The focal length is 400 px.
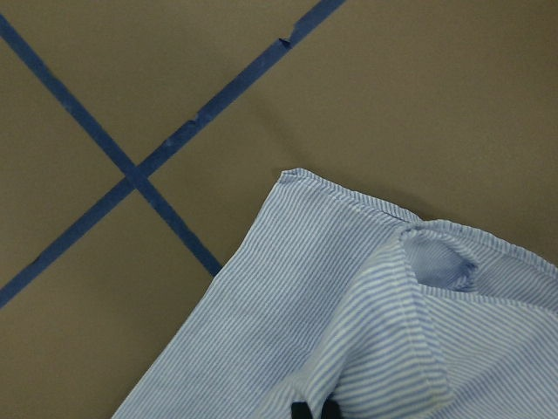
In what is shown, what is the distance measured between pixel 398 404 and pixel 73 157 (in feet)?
0.77

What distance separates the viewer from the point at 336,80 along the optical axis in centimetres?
24.1

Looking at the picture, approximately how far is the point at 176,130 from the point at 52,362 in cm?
18.5

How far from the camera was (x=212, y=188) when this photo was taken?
0.842 feet

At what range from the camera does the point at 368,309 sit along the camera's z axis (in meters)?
0.16

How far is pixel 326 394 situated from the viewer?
15.5 centimetres

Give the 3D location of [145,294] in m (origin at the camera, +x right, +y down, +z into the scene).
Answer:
(-0.090, 0.058, 0.270)

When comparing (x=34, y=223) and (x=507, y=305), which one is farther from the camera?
(x=34, y=223)

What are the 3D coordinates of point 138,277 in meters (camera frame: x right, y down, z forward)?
(-0.094, 0.046, 0.268)

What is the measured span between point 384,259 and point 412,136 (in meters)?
0.10

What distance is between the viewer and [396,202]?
248 mm

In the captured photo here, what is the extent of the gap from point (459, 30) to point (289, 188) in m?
0.13

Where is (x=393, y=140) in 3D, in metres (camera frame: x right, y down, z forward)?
(0.068, -0.041, 0.243)

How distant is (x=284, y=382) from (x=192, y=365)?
121 mm

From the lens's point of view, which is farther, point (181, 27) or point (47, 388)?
point (47, 388)

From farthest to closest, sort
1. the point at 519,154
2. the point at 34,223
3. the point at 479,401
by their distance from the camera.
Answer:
the point at 34,223
the point at 519,154
the point at 479,401

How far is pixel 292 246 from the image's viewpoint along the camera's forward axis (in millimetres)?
249

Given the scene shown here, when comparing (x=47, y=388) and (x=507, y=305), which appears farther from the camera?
(x=47, y=388)

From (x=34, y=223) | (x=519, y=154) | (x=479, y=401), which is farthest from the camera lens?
(x=34, y=223)

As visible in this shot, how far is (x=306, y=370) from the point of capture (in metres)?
0.16

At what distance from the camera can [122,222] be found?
0.864 feet

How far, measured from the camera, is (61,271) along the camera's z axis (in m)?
0.27

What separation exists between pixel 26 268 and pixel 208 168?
14.3 cm
